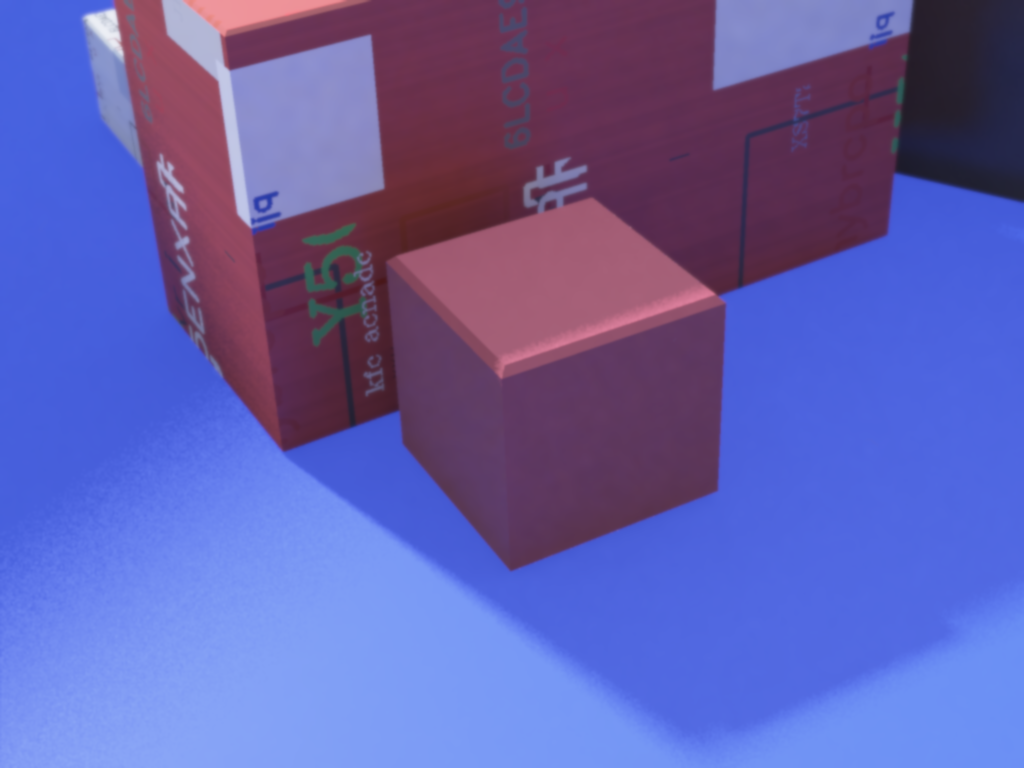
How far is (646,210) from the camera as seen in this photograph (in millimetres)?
364

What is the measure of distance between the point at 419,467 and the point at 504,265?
50 millimetres

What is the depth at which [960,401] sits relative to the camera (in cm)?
35.2

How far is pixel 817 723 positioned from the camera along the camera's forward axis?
27.9 cm

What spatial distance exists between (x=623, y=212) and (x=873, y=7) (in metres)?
0.072

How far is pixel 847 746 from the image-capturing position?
275 millimetres

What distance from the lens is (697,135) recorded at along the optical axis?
361 mm

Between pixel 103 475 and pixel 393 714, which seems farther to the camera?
pixel 103 475

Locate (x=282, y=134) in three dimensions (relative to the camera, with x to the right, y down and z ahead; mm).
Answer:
(-42, -45, 309)

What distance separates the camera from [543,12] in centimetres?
32.5

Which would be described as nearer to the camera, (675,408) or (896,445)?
(675,408)

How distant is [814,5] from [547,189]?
71mm

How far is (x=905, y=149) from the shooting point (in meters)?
0.430

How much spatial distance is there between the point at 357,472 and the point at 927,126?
0.179 metres

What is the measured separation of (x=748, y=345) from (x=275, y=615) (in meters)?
0.126

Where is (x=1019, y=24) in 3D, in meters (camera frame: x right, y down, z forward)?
(0.119, -0.084, 0.398)

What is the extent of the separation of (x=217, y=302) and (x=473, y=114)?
0.068 m

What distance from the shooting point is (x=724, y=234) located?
0.379m

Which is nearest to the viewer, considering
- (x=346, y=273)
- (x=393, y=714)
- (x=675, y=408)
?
(x=393, y=714)

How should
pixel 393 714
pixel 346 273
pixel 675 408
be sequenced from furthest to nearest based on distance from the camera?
pixel 346 273, pixel 675 408, pixel 393 714

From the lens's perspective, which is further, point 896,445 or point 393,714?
point 896,445

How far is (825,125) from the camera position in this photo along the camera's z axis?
37.9cm

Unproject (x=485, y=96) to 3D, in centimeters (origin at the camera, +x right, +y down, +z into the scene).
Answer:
(-0.5, -5.6, 32.8)
